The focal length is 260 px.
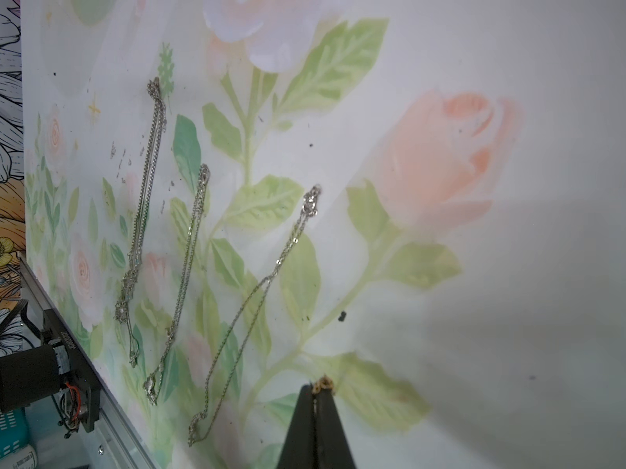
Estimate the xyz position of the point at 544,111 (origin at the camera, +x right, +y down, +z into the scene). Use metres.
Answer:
(0.071, -0.035, 0.082)

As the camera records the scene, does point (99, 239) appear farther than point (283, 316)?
Yes

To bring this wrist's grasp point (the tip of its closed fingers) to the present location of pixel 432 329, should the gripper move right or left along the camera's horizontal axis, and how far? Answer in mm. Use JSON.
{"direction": "right", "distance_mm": 46}

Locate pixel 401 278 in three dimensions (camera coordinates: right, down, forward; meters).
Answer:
(0.036, 0.017, 0.107)

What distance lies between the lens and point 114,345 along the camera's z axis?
27.9 centimetres

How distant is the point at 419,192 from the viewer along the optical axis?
0.102 metres

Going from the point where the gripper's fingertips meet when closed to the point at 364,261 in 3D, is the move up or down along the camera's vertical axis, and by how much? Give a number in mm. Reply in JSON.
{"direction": "up", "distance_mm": 43}

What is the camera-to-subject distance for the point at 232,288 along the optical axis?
0.546 feet

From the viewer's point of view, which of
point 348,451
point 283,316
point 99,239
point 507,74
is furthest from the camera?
point 99,239

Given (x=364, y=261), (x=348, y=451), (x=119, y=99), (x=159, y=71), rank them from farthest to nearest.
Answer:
(x=119, y=99) → (x=159, y=71) → (x=364, y=261) → (x=348, y=451)

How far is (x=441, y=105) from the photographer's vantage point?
9.7cm

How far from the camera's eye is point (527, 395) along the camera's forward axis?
0.085 metres

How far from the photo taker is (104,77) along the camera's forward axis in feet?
0.846

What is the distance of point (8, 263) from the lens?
1.671ft

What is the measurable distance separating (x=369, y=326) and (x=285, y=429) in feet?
0.271

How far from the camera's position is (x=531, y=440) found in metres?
0.085

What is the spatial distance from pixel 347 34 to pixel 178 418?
272 mm

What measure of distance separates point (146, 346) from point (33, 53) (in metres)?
0.442

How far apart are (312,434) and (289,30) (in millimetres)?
158

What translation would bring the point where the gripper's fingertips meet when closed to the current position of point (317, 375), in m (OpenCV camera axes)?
(0.001, 0.014, 0.039)

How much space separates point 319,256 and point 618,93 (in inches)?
4.26

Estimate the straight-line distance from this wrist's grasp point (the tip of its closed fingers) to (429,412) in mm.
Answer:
48

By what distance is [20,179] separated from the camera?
49.7 cm

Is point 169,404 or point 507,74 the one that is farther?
point 169,404

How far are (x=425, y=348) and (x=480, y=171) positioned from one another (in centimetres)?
6.5

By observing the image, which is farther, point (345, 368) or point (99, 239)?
point (99, 239)

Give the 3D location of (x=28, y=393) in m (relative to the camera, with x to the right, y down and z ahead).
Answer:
(-0.344, 0.179, 0.311)
